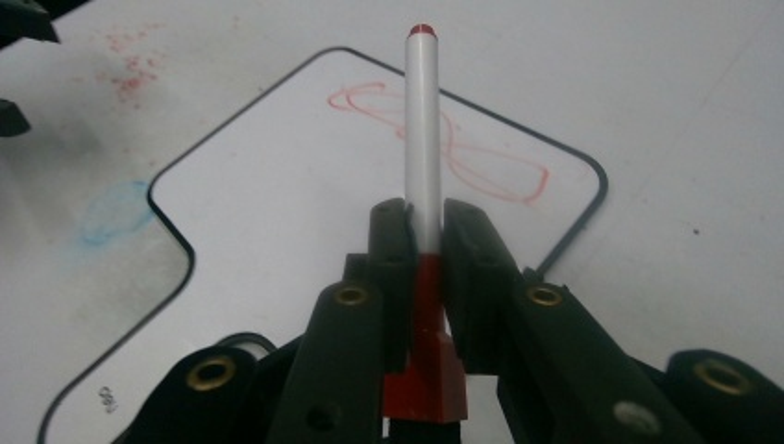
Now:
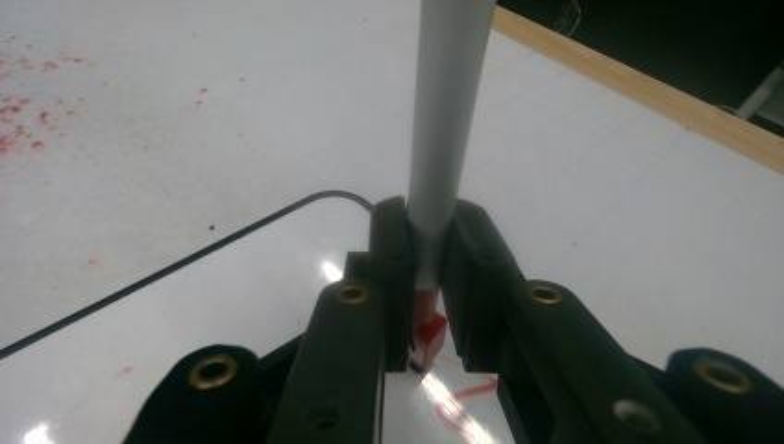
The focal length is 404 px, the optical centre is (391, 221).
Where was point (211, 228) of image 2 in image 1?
[260, 90]
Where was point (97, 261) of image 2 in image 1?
[204, 120]
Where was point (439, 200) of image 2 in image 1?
moved
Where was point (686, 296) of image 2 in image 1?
[580, 45]
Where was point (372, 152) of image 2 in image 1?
[353, 21]
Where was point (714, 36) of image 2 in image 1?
out of view
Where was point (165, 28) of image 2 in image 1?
out of view
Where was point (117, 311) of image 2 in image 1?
[221, 135]
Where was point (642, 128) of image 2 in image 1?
out of view
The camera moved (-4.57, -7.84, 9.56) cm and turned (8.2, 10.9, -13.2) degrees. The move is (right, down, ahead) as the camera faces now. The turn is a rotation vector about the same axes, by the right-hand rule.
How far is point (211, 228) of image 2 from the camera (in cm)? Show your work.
Match in image 1: (260, 90)
Lens distortion: small
With the camera's turn undone = (260, 90) rotated by (-8.2, -10.9, 13.2) degrees = (206, 108)
Disparity in y = 108 - 228 = -120 px
Pixels from centre = 108 - 221 = -113 px
Depth = (focal length * move down - pixels from centre * move ahead) / disparity = (404 * (-7.84) - (-113) * 9.56) / (-120) = (-3167.36 - (-1080.28)) / (-120) = -2087.08 / (-120) = 17.4 cm
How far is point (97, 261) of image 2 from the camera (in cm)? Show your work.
Match in image 1: (204, 120)
Lens distortion: small
With the camera's turn undone = (204, 120) rotated by (-8.2, -10.9, 13.2) degrees = (135, 120)
Disparity in y = 120 - 261 = -141 px
Pixels from centre = 120 - 221 = -101 px
Depth = (focal length * move down - pixels from centre * move ahead) / disparity = (404 * (-7.84) - (-101) * 9.56) / (-141) = (-3167.36 - (-965.56)) / (-141) = -2201.8 / (-141) = 15.6 cm
